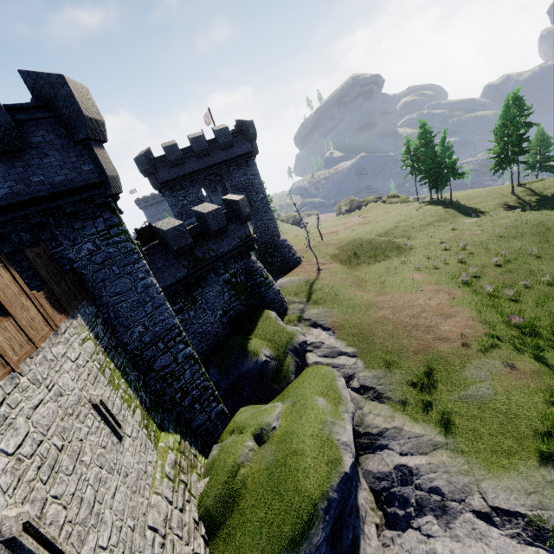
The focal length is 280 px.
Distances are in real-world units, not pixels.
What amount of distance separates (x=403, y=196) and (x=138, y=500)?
62.9 metres

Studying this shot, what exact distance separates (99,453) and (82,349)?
9.51ft

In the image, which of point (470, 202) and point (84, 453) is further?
point (470, 202)

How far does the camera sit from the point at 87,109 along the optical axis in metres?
9.30

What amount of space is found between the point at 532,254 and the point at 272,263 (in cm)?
2356

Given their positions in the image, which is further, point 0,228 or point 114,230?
point 114,230

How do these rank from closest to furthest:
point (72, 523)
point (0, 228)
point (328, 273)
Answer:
point (72, 523)
point (0, 228)
point (328, 273)

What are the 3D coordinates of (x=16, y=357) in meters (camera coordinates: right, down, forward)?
(-5.37, 1.67, 5.72)

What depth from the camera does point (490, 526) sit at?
27.2 feet

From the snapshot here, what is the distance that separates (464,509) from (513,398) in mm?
4825

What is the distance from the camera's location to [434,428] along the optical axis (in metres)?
11.8

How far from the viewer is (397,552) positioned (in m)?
9.59

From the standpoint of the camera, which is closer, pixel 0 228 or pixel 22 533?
pixel 22 533

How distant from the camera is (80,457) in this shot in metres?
6.21

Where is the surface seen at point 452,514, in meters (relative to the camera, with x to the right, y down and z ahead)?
(5.75, 7.80, 9.09)

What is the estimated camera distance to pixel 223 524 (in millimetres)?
9336

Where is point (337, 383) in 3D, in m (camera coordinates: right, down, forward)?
(3.19, 5.67, 14.70)

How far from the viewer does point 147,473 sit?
8.59 meters

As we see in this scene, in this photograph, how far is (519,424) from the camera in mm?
10250

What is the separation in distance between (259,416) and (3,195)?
41.4 ft

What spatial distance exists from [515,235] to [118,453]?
34.8m

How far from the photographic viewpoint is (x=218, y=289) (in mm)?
20203

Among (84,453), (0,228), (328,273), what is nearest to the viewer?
(84,453)
